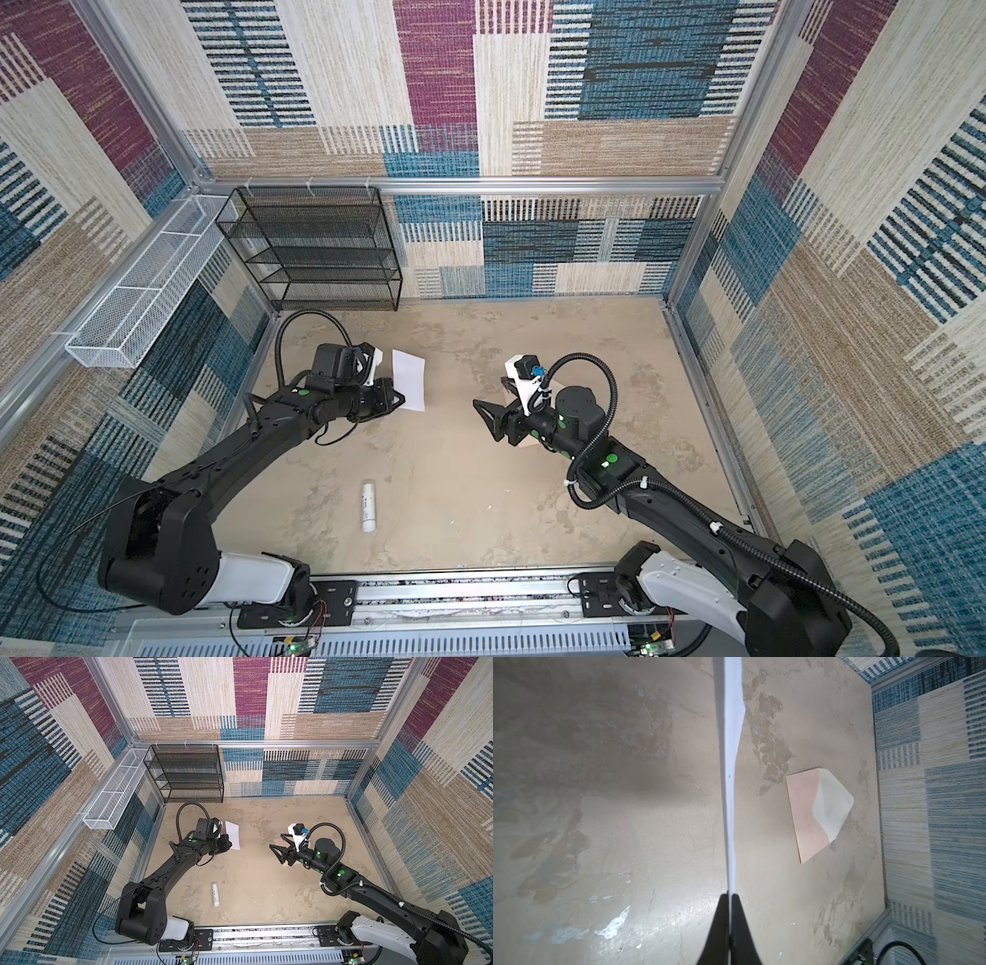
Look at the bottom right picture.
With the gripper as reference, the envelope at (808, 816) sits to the right.
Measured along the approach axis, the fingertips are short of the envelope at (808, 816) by 24 cm.
